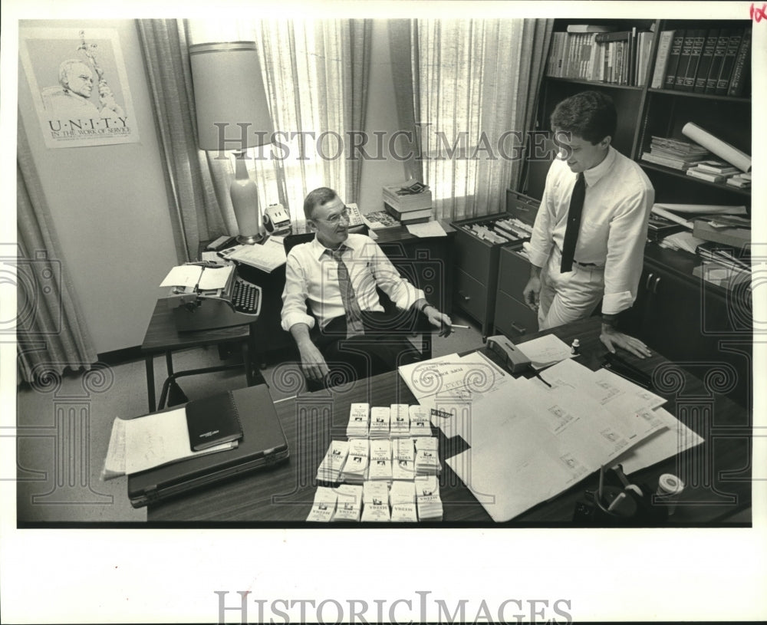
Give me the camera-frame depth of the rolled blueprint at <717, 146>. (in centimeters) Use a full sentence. The rolled blueprint at <717, 146> has a depth from the camera of 235.6 centimeters.
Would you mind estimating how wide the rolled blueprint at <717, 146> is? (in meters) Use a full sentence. Side to side, the width of the rolled blueprint at <717, 146> is about 0.059 meters.
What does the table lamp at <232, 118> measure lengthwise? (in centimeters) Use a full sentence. Based on the photo, the length of the table lamp at <232, 118> is estimated at 78.4 centimeters.
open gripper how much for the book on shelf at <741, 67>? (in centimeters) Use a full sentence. Width-wise, the book on shelf at <741, 67> comes in at 5.8 centimeters.
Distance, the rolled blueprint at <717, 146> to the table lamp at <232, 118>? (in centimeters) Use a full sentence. distance from the rolled blueprint at <717, 146> to the table lamp at <232, 118> is roughly 189.0 centimeters
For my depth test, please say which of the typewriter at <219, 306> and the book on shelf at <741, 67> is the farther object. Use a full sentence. Between the typewriter at <219, 306> and the book on shelf at <741, 67>, the object deeper in the scene is the typewriter.
